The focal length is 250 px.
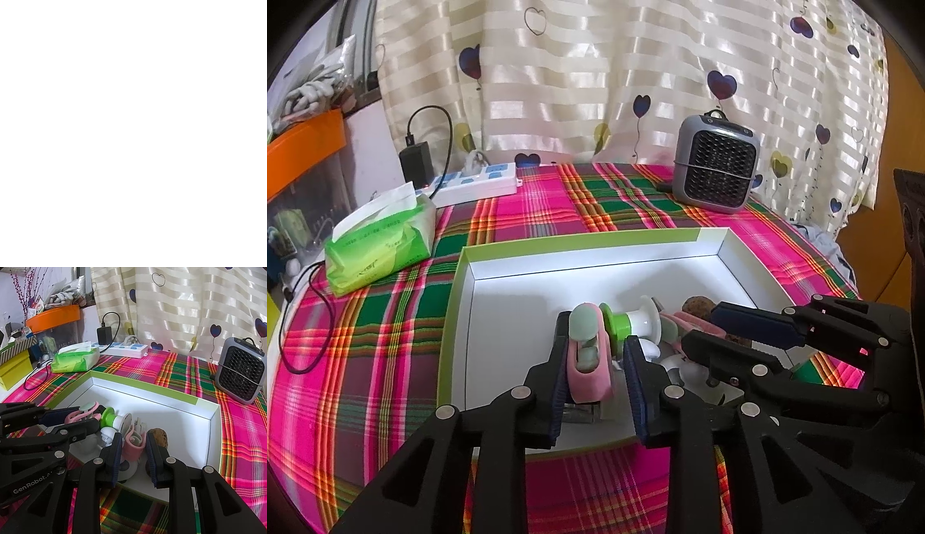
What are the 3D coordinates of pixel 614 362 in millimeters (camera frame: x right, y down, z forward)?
(11, 47, 137)

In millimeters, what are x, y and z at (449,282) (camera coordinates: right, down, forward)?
(-127, 3, 194)

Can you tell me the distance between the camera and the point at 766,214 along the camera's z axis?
1.186 ft

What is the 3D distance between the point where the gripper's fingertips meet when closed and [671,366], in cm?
4.5

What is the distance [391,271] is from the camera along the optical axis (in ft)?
0.601

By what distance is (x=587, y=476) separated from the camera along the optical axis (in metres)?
0.101

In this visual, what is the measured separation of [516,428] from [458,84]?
17.19 inches

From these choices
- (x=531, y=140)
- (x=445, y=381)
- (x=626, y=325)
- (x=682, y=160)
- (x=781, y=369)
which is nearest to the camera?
(x=781, y=369)

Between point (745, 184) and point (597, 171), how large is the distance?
0.245 metres

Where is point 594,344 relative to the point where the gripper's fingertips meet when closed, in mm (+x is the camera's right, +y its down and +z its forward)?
(-1, -6, -21)

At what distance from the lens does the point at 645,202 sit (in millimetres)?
329

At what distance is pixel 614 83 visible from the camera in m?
0.324

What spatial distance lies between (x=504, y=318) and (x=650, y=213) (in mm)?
212

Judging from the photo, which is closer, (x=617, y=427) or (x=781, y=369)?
(x=781, y=369)

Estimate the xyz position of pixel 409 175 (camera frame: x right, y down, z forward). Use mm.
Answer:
(-266, -147, 267)

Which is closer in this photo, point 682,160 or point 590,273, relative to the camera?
point 590,273

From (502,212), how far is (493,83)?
21.5cm

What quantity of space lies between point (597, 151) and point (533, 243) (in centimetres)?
31.8

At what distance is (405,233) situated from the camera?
0.613 ft

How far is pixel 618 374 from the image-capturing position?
13.6 cm

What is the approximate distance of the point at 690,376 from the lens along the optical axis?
12.6 centimetres

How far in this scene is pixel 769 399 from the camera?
7.1cm

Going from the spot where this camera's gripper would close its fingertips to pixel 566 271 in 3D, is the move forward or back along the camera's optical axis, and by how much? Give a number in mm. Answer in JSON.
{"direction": "forward", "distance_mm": 80}

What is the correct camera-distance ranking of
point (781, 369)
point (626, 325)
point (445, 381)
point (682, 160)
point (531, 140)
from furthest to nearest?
point (531, 140) → point (682, 160) → point (626, 325) → point (445, 381) → point (781, 369)

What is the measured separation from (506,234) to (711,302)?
0.205m

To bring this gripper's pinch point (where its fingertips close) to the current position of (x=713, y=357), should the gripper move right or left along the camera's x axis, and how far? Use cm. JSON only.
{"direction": "right", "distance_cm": 5.6}
